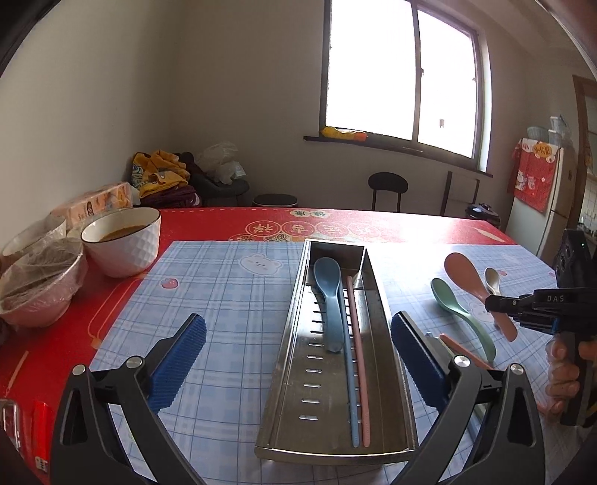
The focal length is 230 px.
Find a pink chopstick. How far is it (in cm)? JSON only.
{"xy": [365, 423], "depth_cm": 13.2}
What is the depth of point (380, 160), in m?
1.24
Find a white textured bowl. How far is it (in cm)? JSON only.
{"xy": [125, 256], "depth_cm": 25.6}
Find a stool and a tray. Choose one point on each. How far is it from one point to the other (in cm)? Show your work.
Stool: pixel (266, 199), depth ~ 115.8 cm
Tray: pixel (305, 421), depth ~ 13.8 cm
Difference in the image plane ~ 41.6 cm
Depth difference = 115.8 - 13.8 = 102.0 cm
Straight-line distance = sqrt(difference in the image plane**2 + depth difference**2) = sqrt(41.6**2 + 102.0**2) = 110.2 cm
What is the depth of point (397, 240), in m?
0.45
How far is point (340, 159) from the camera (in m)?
1.22
